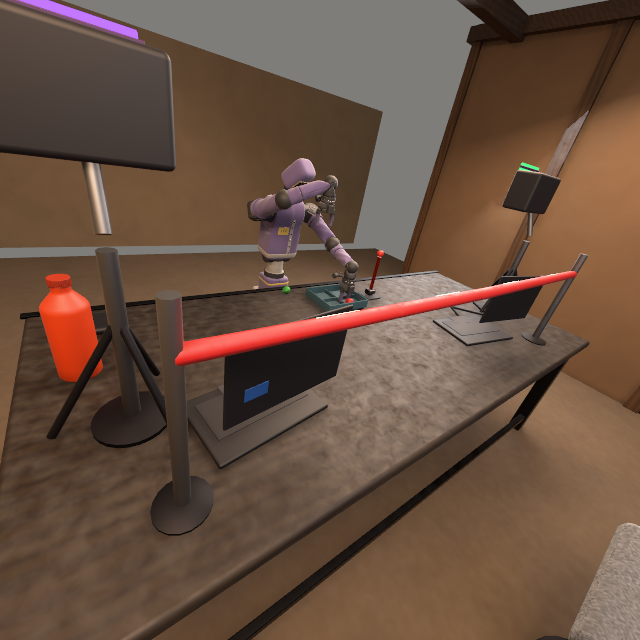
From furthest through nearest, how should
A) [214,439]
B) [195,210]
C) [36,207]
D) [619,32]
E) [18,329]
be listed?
[195,210]
[36,207]
[619,32]
[18,329]
[214,439]

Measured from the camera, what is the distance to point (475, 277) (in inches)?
136.11

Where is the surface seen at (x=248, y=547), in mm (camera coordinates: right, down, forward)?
(-137, 437, 585)

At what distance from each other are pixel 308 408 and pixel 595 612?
2.813 feet

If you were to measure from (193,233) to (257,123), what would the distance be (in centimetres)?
168.8

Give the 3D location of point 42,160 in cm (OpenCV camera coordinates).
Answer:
(-278.9, -160.3, 306.2)

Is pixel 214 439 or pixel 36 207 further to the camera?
pixel 36 207

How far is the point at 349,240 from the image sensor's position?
5946 mm

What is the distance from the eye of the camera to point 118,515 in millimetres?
594

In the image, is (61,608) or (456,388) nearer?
(61,608)

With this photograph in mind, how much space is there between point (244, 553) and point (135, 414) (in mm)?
427

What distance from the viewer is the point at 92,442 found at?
716 mm

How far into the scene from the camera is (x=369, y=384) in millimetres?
1080

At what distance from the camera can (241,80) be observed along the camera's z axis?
369.4 cm

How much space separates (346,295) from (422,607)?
1.327m

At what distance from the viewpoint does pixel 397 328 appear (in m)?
1.498

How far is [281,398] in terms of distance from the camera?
0.737m

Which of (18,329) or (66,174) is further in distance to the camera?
(66,174)

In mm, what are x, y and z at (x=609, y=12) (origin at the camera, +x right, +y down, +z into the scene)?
(2168, -2303, 2281)

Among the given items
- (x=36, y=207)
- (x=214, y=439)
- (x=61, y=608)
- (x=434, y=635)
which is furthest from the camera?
(x=36, y=207)

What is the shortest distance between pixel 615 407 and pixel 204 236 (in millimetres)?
4879

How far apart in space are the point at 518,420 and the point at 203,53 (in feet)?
15.212

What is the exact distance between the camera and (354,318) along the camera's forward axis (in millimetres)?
628
